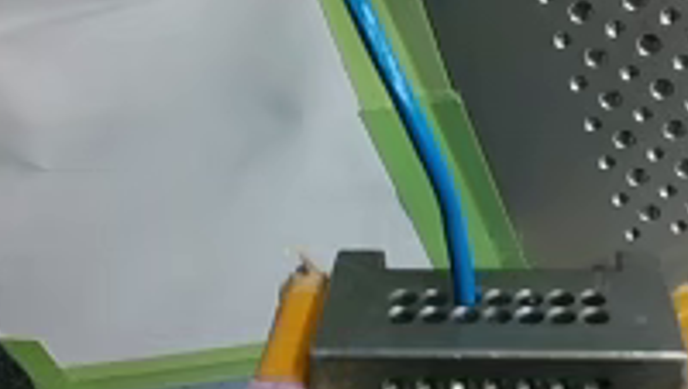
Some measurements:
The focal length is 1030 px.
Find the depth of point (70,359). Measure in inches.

Its depth is about 23.5 in.

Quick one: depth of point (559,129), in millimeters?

Maybe 403 mm.

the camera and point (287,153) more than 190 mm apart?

Yes

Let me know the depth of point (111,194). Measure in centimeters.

Roughly 50.4 cm.

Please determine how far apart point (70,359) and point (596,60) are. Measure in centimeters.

Best guess: 35.4 cm.

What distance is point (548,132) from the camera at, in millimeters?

Close to 406 mm.

